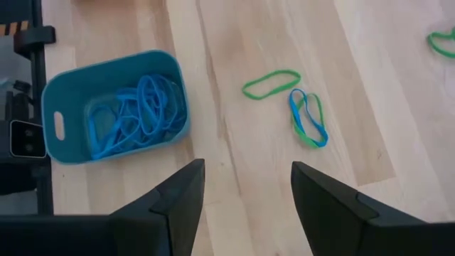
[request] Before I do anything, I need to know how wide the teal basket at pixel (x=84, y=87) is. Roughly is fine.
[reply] 11 cm
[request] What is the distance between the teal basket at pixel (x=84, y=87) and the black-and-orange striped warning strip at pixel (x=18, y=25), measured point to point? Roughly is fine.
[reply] 17 cm
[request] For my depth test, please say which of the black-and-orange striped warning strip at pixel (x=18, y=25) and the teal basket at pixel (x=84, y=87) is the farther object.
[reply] the black-and-orange striped warning strip
